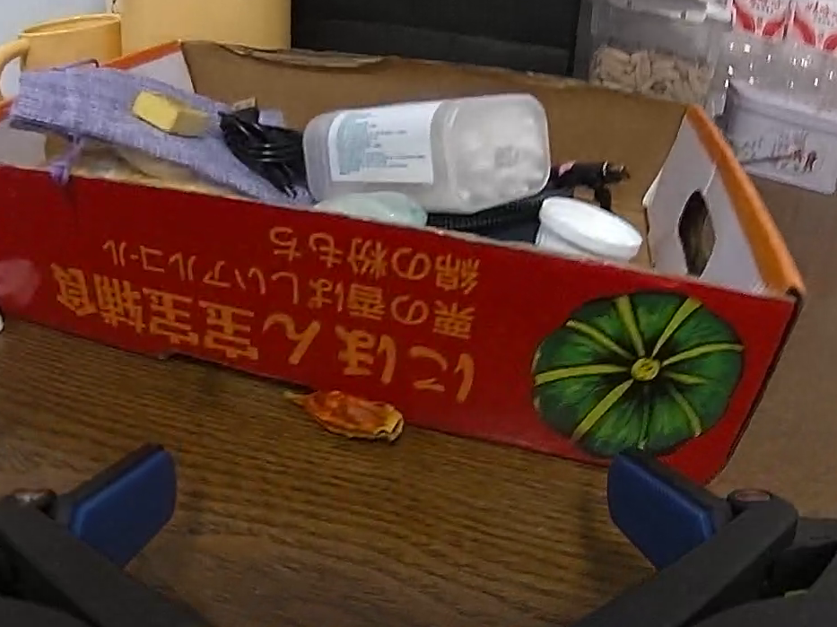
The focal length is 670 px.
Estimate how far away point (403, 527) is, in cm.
17.3
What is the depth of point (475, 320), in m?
0.178
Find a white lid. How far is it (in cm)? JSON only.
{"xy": [586, 222], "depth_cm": 24.2}
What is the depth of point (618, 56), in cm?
47.6
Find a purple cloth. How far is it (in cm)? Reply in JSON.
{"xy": [115, 115], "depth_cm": 23.3}
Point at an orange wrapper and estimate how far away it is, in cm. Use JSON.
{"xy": [353, 415], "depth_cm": 19.5}
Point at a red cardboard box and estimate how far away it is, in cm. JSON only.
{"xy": [303, 294], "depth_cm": 19.0}
